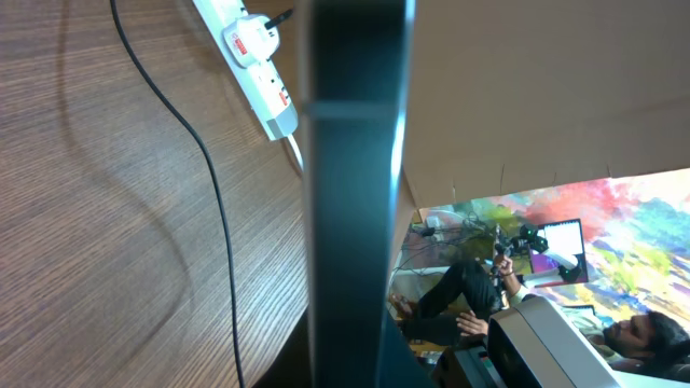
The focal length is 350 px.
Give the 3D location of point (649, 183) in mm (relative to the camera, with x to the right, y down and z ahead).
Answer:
(1819, -68, 2069)

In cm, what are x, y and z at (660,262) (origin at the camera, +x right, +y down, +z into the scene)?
(204.7, 43.8, 224.9)

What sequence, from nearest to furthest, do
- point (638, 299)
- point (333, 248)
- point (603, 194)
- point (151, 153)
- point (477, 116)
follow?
1. point (333, 248)
2. point (151, 153)
3. point (477, 116)
4. point (603, 194)
5. point (638, 299)

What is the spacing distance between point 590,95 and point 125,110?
0.78m

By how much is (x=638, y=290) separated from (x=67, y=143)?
3134 mm

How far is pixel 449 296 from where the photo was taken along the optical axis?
70.21 inches

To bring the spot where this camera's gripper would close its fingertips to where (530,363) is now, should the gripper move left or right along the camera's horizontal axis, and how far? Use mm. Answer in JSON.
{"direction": "right", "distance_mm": 67}

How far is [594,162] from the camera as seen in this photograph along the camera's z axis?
748 mm

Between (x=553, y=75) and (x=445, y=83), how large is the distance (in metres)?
0.20

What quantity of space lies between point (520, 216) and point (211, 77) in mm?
2410

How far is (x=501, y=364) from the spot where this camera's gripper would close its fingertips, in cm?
9.9

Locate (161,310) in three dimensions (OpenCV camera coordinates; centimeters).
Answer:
(-16.7, 10.5, 31.4)

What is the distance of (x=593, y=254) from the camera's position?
2.35m

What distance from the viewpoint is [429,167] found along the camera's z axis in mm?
885

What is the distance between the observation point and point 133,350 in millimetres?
289

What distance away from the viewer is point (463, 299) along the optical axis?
1.79 meters

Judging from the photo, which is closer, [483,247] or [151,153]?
[151,153]

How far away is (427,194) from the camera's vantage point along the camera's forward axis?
3.079 ft

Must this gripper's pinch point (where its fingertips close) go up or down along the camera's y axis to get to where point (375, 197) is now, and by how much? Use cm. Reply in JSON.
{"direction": "up", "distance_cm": 3.3}

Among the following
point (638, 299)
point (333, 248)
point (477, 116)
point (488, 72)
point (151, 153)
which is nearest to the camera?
point (333, 248)

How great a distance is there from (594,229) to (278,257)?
2.51 metres

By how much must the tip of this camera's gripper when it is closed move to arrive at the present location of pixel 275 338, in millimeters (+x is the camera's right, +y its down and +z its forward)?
(-86, 145, 338)

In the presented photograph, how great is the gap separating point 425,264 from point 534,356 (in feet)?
8.10

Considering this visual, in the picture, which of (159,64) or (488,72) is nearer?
(159,64)

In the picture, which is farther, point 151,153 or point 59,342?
point 151,153

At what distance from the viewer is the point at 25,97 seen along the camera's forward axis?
25.2 centimetres

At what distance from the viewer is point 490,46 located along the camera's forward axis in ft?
2.25
